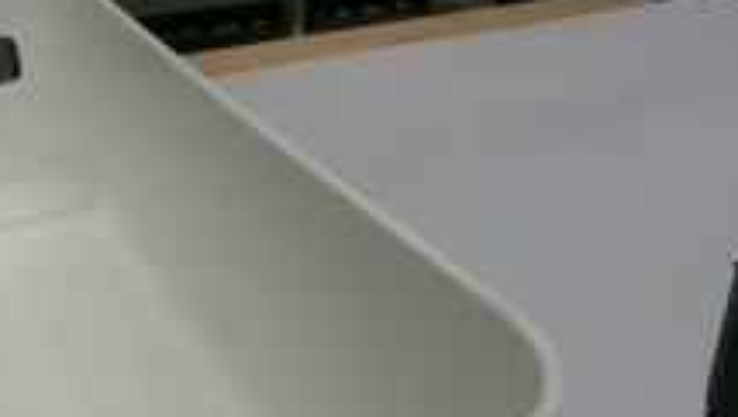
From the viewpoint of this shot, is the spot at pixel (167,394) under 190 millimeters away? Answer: no
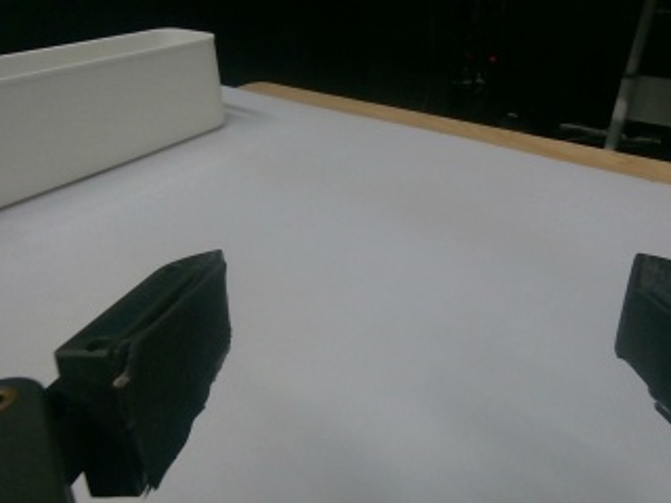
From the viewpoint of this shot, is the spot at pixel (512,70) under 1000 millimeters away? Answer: no
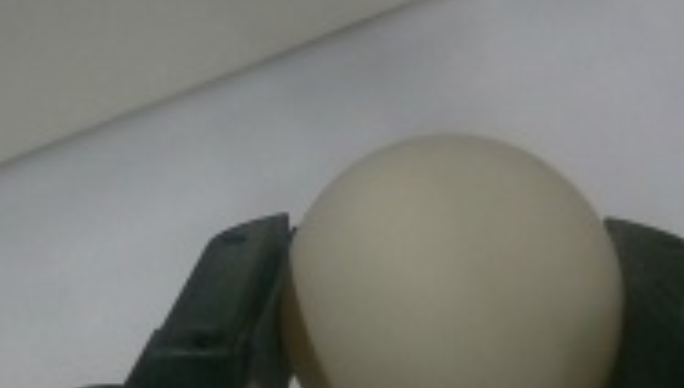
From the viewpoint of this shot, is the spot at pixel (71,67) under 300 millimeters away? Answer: yes
